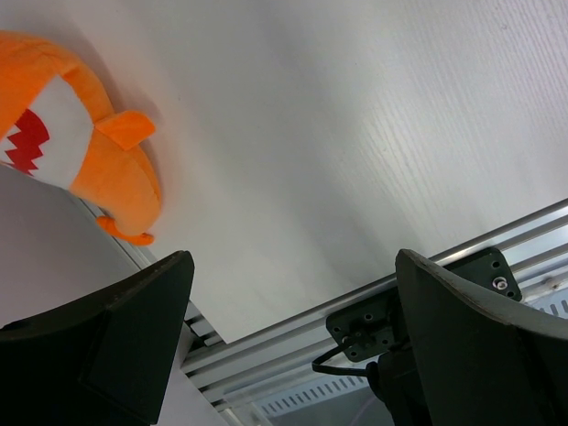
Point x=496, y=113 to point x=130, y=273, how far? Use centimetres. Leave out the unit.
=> 44.5
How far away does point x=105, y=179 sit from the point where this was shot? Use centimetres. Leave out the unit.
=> 30.0
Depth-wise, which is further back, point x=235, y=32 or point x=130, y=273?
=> point x=130, y=273
